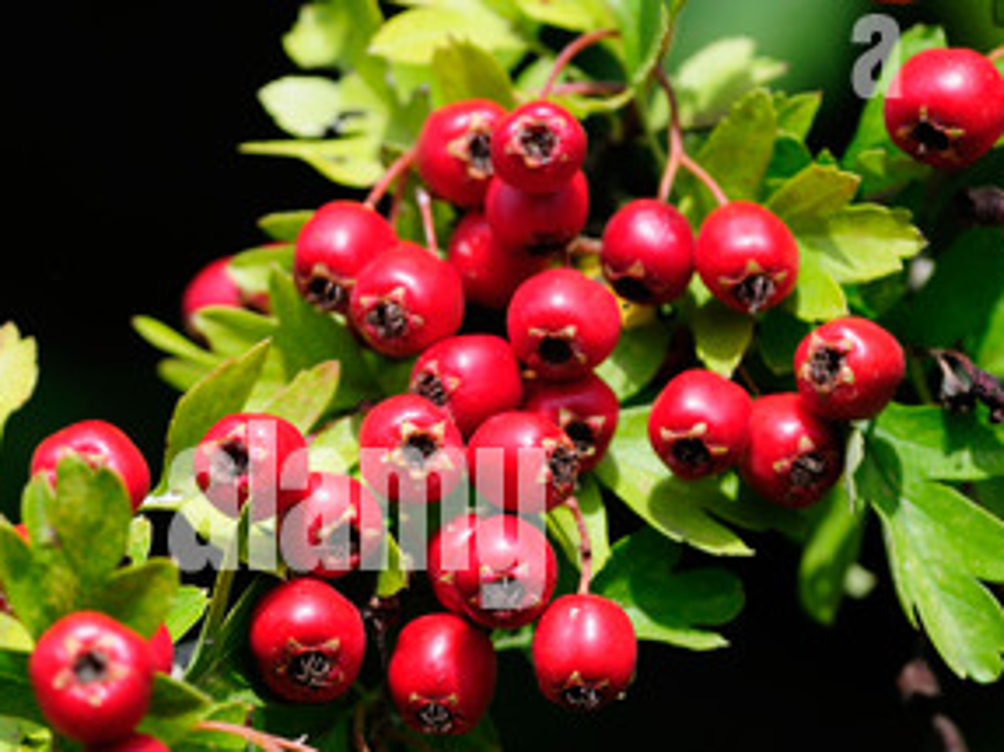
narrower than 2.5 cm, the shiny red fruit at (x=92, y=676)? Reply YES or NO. YES.
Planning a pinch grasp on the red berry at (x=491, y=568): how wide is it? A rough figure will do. 1 cm.
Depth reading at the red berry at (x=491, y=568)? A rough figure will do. 23 cm.
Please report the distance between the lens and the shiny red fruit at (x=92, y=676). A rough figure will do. 20 cm.
